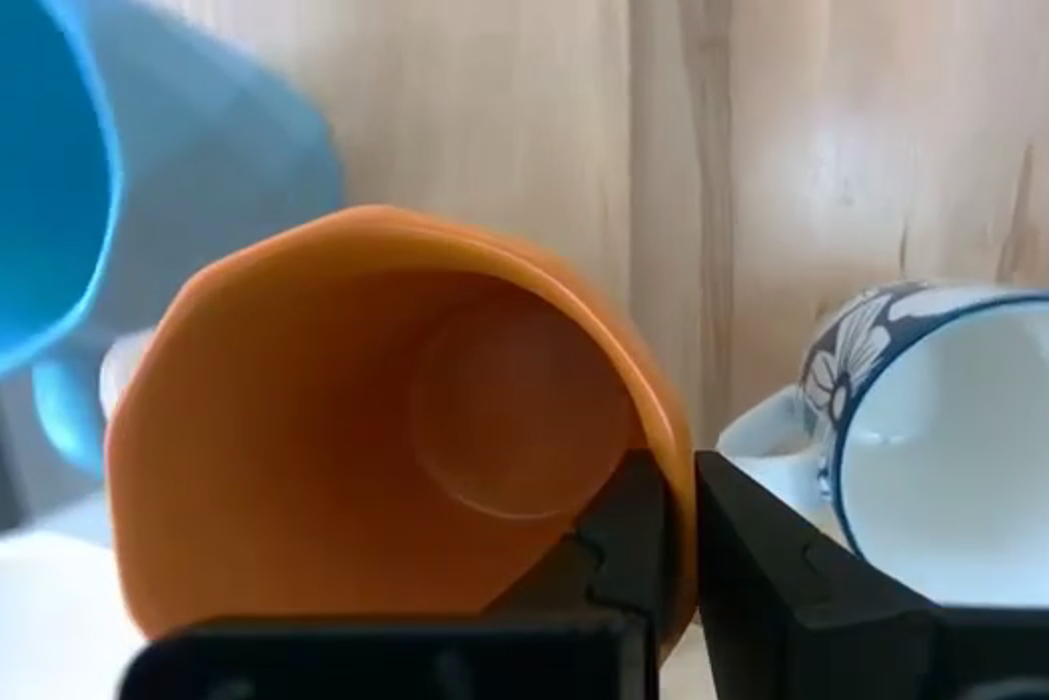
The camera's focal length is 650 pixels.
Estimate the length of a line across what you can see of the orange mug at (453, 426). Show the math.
Real size ≈ 8.5 cm
Edge pixels: (115, 417), (688, 433)
Apparent size = √((688 − 115)² + (433 − 417)²) = 573 px
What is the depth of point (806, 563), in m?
0.067
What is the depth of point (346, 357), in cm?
13.5
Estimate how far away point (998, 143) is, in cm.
23.3
